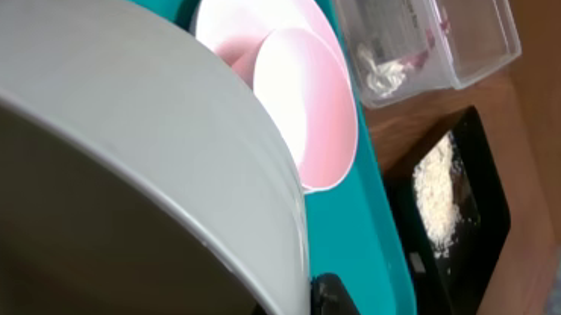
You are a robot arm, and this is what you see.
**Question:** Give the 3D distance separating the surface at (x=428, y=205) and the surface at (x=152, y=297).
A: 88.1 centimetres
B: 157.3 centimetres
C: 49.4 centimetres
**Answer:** C

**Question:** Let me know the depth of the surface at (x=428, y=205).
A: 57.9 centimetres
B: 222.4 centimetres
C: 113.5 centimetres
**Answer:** A

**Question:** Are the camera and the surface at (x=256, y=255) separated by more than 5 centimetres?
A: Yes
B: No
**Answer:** A

